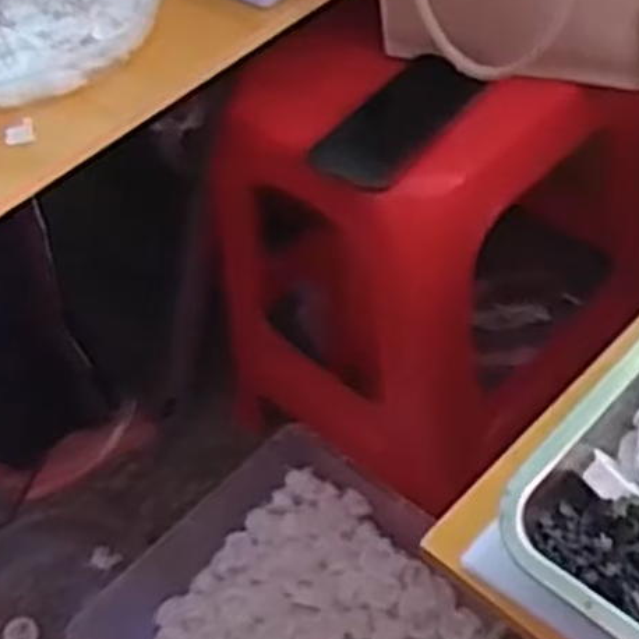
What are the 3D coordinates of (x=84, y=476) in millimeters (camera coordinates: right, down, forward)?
(-308, 206, 1341)

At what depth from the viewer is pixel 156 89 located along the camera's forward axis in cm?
85.8

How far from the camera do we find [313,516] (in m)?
1.110

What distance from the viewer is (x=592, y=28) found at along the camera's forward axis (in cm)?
76.7

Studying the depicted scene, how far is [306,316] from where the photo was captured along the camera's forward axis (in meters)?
1.490

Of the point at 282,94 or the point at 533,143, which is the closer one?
the point at 533,143

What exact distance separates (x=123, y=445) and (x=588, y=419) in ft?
3.017

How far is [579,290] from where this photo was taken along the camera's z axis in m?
1.344

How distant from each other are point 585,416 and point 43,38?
0.606m

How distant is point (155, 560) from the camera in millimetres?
1088

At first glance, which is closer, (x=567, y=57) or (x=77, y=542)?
(x=567, y=57)

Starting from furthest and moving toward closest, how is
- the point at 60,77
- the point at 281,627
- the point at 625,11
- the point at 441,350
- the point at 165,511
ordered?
the point at 165,511 > the point at 281,627 > the point at 441,350 > the point at 60,77 > the point at 625,11

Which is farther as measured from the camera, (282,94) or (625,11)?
(282,94)

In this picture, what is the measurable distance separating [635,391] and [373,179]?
19.07 inches

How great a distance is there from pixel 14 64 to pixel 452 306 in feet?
1.437

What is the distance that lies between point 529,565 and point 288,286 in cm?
101.1

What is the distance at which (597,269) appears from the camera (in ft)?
4.360

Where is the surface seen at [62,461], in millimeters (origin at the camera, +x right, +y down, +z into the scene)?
(-332, 183, 1321)

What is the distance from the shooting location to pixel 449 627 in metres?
1.028

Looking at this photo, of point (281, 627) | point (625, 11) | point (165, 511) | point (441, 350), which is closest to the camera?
point (625, 11)

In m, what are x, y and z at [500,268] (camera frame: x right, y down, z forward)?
(0.249, -0.070, 1.366)

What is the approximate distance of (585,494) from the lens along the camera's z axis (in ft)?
1.749

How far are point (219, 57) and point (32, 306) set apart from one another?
1.305 feet
